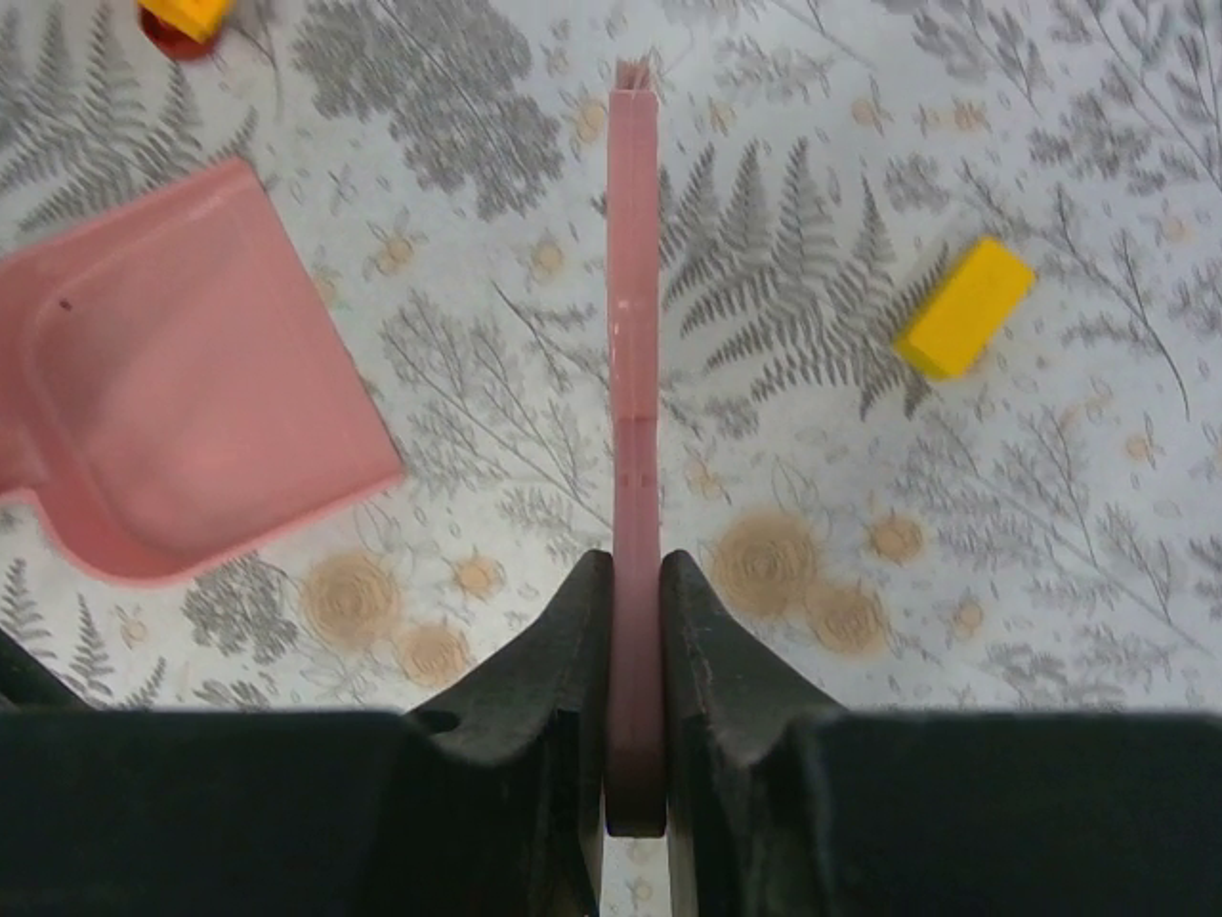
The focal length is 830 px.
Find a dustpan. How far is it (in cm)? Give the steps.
Pixel: (170, 402)
Endpoints: (5, 259), (152, 583)
Size in pixels = sqrt((152 - 5)^2 + (583 - 259)^2) = 356 px
True size ≈ 14.0 cm
Distance = focal length * true size / size in pixels = 830 * 14.0 / 356 = 32.6 cm
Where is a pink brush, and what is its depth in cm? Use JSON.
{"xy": [634, 342], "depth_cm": 15.6}
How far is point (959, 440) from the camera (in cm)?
33.8
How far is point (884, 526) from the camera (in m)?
0.340
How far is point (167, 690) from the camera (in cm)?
34.4
